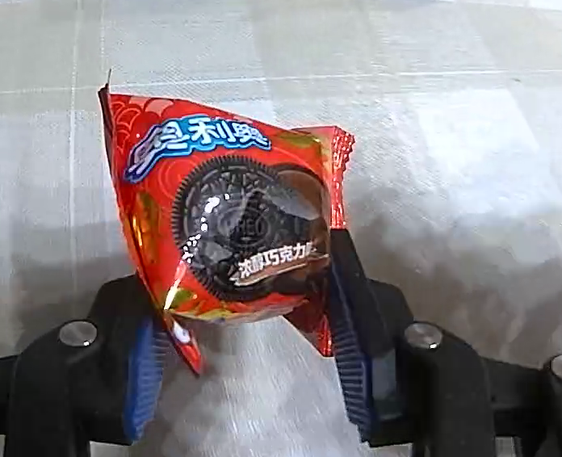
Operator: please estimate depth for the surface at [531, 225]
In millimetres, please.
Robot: Looks like 256mm.
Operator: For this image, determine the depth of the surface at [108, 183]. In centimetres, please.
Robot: Depth: 21.6cm.
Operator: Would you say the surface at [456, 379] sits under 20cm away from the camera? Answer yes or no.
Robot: yes
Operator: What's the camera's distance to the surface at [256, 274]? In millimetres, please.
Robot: The depth is 110mm.
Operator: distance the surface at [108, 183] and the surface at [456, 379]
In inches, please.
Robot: Roughly 7.2in.
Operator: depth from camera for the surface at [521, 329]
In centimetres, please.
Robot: Close to 22.9cm.
